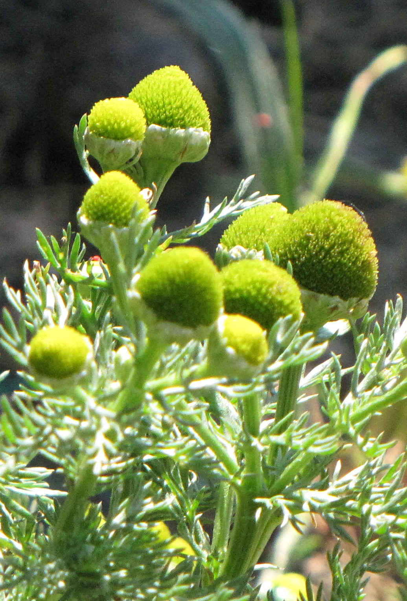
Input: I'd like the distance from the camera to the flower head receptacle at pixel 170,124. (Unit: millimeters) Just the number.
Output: 82
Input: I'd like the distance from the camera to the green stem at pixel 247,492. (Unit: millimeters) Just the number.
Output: 76
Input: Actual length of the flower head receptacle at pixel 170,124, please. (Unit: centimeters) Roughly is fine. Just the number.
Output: 1
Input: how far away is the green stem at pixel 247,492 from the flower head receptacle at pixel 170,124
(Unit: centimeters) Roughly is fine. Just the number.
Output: 3
